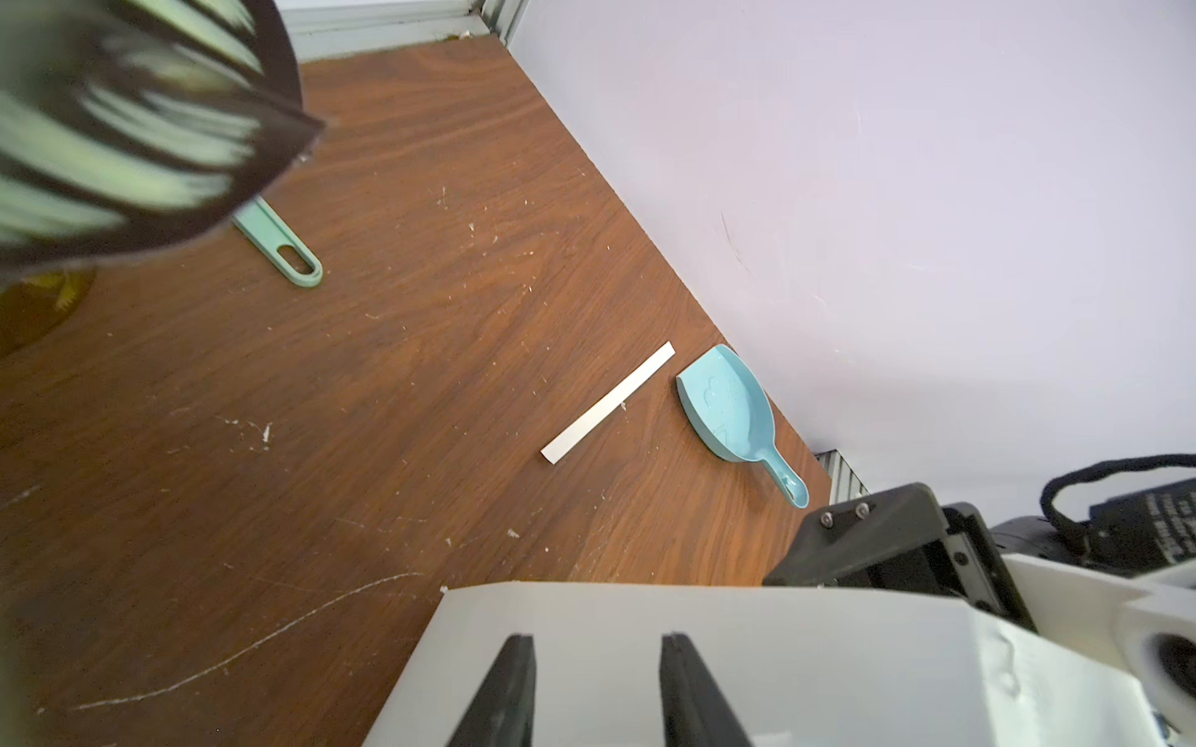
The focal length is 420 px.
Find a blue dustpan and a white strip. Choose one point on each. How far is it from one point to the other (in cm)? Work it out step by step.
Blue dustpan: at (730, 408), depth ≈ 51.7 cm
White strip: at (608, 404), depth ≈ 40.2 cm
Offset across the image ≈ 15.4 cm
Depth offset = 51.7 − 40.2 = 11.5 cm
Distance = √(offset across the image² + depth offset²) = √(15.4² + 11.5²) = 19.2 cm
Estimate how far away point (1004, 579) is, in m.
0.176
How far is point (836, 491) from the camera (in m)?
0.636
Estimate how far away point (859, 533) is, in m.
0.179
